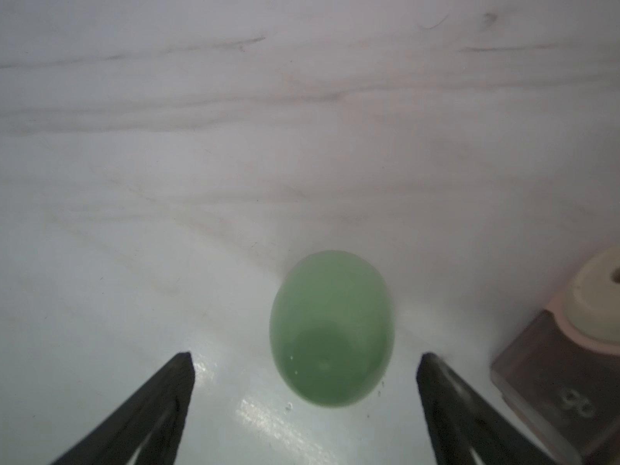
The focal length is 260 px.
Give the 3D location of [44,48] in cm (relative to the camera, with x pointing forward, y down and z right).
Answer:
(16.7, -11.6, -17.9)

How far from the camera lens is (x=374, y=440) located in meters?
0.137

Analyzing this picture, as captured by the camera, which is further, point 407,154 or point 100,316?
point 100,316

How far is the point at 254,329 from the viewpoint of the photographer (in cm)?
14.6

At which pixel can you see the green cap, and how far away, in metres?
(331, 321), 0.091 metres

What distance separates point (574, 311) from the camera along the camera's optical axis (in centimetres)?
10.4

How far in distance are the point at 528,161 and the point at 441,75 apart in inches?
2.24

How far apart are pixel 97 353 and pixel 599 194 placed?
28.0cm

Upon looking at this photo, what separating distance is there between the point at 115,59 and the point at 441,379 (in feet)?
0.761

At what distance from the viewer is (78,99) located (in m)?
0.162

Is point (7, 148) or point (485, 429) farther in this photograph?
point (7, 148)

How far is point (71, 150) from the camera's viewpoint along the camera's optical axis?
163 millimetres

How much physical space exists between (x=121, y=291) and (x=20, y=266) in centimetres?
7.9

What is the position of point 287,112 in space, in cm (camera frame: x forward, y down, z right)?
(14.2, -6.2, -1.3)

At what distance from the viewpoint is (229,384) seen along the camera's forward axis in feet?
0.486

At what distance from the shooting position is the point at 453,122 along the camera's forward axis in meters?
0.130

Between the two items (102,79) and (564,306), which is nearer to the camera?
(564,306)

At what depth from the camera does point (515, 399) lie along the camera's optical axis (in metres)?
0.111
